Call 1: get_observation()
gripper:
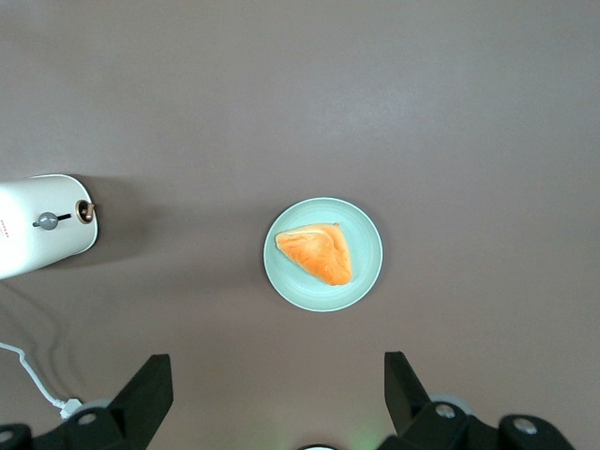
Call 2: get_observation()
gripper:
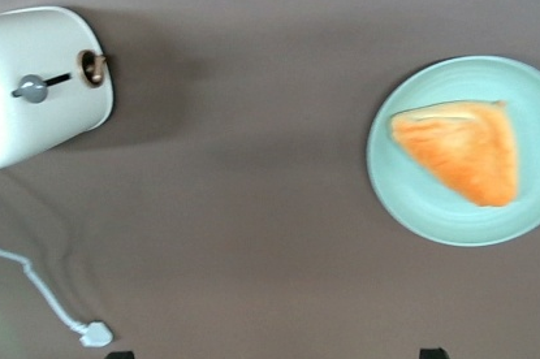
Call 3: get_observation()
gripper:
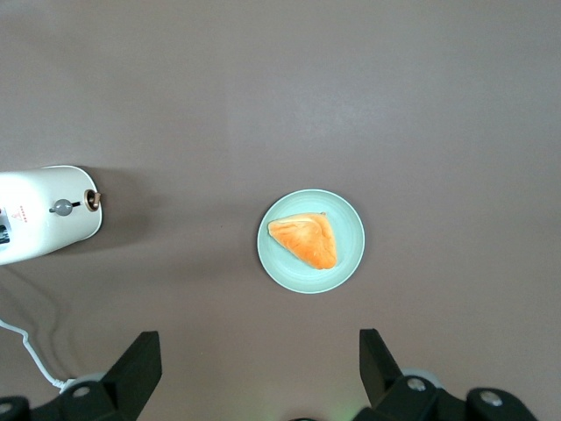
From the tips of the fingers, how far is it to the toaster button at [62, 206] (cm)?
44.9 cm
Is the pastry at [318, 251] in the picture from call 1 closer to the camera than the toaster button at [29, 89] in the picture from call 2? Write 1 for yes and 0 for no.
0
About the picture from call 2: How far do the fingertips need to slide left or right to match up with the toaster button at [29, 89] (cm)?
22.9 cm left
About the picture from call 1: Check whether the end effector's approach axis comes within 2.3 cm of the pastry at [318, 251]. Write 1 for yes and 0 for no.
0
